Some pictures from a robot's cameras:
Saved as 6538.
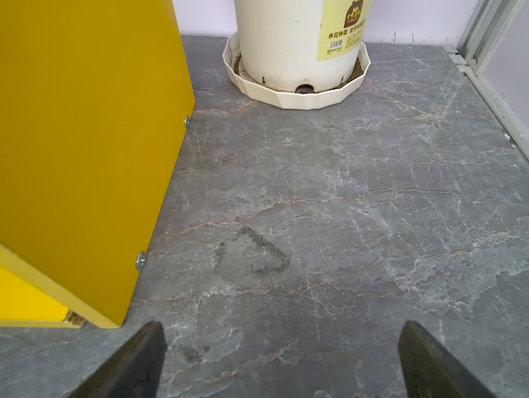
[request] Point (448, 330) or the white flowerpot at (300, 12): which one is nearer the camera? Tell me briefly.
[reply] Point (448, 330), by the look of it.
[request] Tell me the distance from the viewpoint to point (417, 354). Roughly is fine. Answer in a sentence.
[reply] That's 0.08 m.
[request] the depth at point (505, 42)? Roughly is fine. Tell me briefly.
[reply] Estimated at 0.34 m.
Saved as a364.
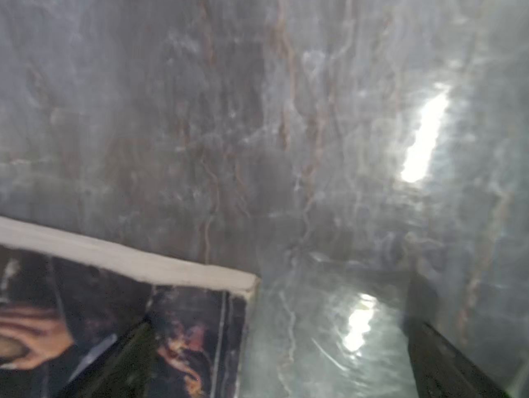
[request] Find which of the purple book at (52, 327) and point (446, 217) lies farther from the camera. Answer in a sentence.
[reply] The purple book at (52, 327) is the more distant one.
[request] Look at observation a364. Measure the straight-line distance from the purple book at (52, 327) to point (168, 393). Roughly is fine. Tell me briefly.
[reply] About 0.05 m apart.
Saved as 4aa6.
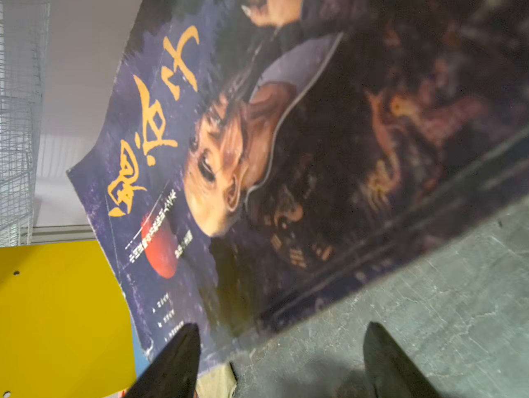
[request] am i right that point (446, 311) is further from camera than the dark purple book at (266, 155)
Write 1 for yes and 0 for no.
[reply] 1
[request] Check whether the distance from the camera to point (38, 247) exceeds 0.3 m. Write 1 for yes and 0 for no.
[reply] 1
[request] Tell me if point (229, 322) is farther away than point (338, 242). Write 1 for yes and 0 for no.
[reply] 1
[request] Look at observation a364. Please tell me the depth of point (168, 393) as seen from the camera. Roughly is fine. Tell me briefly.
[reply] Somewhere near 0.10 m.
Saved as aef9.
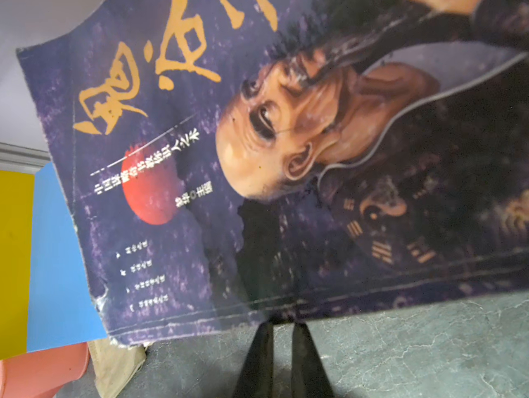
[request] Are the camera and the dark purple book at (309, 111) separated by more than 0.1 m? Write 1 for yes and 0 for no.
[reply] 0
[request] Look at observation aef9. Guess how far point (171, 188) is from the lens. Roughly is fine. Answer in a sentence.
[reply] It's 0.12 m away.
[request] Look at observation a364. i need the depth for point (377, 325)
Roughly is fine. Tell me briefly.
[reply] 0.10 m.
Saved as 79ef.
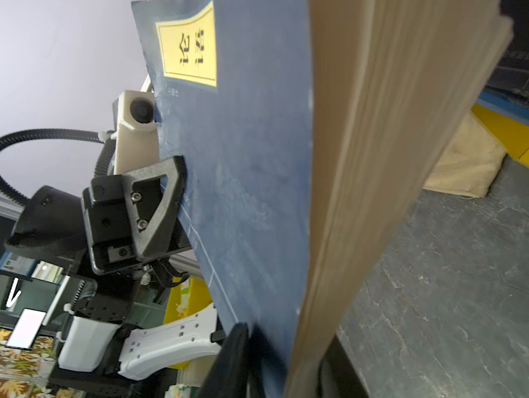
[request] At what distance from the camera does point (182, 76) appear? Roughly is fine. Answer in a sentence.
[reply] It's 0.15 m away.
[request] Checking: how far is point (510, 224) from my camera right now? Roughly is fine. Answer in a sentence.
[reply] It's about 0.28 m away.
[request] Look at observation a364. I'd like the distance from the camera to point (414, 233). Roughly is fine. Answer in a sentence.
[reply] Its depth is about 0.09 m.
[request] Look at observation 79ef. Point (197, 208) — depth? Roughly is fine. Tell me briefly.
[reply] Depth: 0.16 m.
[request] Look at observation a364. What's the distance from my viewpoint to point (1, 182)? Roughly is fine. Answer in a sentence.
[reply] It's roughly 0.11 m from the lens.
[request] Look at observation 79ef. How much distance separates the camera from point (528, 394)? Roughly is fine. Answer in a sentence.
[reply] The camera is 0.23 m from point (528, 394).
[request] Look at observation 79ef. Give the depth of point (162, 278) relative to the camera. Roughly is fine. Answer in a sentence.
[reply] Its depth is about 0.30 m.
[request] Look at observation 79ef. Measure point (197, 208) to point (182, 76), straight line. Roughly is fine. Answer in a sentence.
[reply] I'd say 0.07 m.
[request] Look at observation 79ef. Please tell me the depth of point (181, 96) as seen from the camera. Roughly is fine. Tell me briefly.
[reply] Maybe 0.16 m.
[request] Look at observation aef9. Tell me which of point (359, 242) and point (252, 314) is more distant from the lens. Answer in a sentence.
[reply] Point (252, 314) is further away.
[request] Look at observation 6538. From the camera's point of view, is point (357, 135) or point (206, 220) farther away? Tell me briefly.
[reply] Looks like point (357, 135).
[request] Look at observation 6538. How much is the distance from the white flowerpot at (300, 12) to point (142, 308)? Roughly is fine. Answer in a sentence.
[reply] They're about 0.23 m apart.
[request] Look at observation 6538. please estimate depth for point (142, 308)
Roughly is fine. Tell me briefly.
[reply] Maybe 0.17 m.
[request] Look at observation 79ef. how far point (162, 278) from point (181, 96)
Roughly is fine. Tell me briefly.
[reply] About 0.20 m apart.
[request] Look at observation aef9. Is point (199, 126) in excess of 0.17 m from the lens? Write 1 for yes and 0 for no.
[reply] 0
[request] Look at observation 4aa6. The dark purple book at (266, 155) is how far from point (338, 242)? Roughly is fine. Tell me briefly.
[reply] Close to 0.03 m.
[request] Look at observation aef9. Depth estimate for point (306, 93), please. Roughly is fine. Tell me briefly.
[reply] Maybe 0.09 m.
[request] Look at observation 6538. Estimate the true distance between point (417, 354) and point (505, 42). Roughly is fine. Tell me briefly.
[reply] Around 0.45 m.
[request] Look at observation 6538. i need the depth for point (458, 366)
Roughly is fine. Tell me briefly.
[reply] Roughly 0.07 m.
